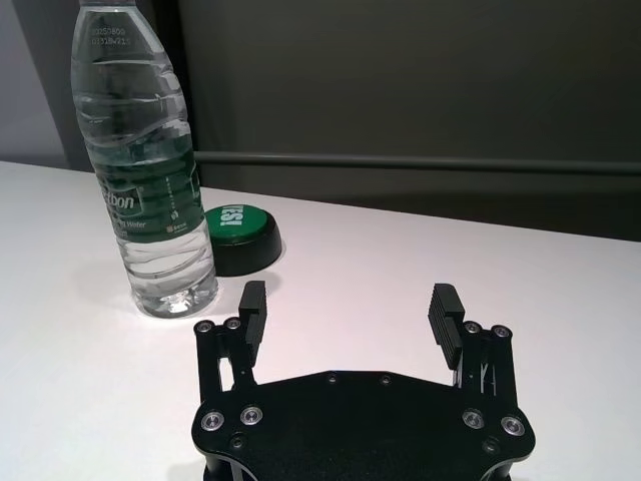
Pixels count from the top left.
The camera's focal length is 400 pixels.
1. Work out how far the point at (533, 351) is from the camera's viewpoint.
The distance from the camera to the point at (533, 351) is 265 mm.
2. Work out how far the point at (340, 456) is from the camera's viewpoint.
The photo places the point at (340, 456) at a depth of 92 mm.
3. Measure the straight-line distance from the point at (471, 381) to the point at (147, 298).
Measured point to point, the point at (471, 381) and the point at (147, 298) are 239 mm apart.
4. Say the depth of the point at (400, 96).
The camera is separated from the point at (400, 96) by 824 mm.
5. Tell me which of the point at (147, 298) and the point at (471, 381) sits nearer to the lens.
For the point at (147, 298) versus the point at (471, 381), closer to the camera is the point at (471, 381).
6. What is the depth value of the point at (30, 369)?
The estimated depth of the point at (30, 369) from the camera is 254 mm.
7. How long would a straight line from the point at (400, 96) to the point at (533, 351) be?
The point at (400, 96) and the point at (533, 351) sit about 678 mm from each other.
